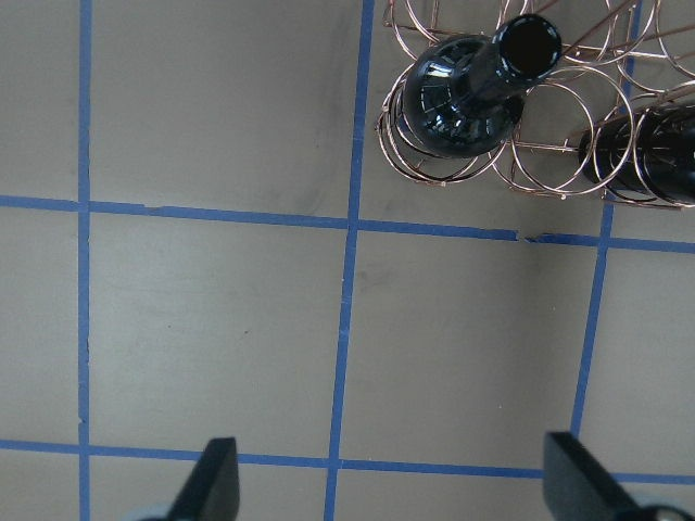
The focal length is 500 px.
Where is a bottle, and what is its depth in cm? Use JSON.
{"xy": [467, 86], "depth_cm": 25.3}
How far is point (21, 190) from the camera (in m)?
0.45
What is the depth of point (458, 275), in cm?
47.3
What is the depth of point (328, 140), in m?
0.45
